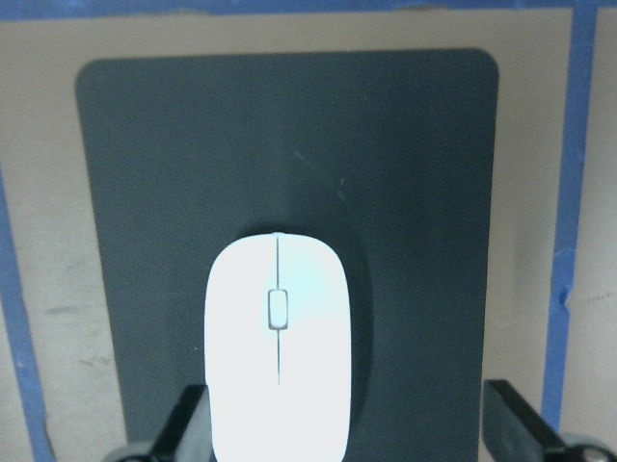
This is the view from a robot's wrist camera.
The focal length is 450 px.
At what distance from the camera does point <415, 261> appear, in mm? 192
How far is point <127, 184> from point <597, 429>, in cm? 24.6
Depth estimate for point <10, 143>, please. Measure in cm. 17.3
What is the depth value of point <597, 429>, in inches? 8.5
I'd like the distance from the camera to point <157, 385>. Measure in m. 0.199
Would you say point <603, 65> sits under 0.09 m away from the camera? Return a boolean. false
